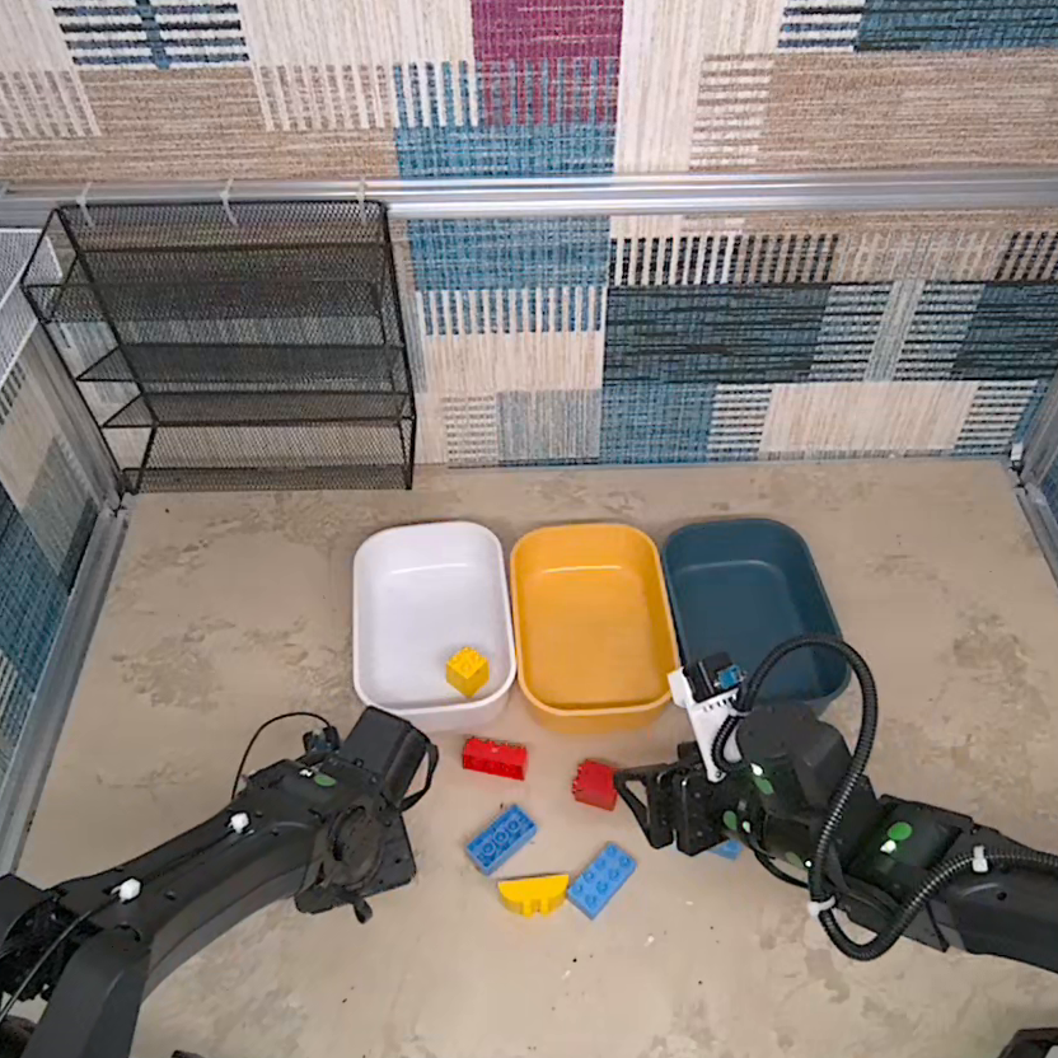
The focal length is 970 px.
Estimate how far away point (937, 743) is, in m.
0.99
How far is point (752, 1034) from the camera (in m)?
0.81
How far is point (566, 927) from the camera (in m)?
0.87
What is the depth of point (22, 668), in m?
1.06
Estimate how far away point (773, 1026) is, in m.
0.82
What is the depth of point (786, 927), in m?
0.87
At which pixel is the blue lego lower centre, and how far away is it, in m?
(608, 872), 0.887 m
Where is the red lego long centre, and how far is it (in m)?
(478, 754), 0.954 m
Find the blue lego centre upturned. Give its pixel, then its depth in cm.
(505, 836), 90.8 cm
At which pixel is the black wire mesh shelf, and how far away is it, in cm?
(214, 345), 112.2 cm
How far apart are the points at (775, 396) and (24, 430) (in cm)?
87.7
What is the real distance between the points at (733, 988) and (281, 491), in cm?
77.8
